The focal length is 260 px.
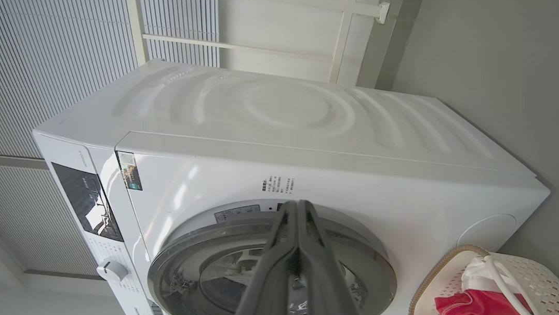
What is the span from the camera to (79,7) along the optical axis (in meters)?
1.130

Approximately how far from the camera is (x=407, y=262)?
48.7 centimetres

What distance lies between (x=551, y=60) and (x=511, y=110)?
0.110m

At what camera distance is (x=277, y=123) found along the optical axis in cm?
47.8

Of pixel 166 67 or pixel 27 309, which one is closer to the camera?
pixel 166 67

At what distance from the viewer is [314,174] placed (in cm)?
38.1

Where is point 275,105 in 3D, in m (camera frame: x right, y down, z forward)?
(-0.008, -0.109, 0.551)

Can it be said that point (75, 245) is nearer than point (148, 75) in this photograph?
No

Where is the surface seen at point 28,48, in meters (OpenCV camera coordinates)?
(-1.201, -0.521, 1.222)

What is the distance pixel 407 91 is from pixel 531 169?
0.572 metres

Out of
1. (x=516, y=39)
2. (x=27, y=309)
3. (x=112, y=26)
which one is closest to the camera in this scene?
(x=516, y=39)

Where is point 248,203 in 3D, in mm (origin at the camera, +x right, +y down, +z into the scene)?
(-50, 77, 418)

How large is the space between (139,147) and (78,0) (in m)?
1.193

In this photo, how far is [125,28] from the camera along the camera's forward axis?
1.173 metres

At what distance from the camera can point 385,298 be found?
0.482m

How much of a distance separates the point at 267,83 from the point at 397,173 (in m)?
0.415

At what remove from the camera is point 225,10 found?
112.7 centimetres

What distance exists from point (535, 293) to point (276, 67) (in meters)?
1.181

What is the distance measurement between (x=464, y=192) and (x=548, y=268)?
7.29 inches

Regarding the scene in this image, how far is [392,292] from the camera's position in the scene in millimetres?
475

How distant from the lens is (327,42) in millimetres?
1172

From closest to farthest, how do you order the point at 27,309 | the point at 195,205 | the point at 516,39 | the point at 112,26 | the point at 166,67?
1. the point at 195,205
2. the point at 516,39
3. the point at 166,67
4. the point at 112,26
5. the point at 27,309

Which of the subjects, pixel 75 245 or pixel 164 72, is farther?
pixel 75 245
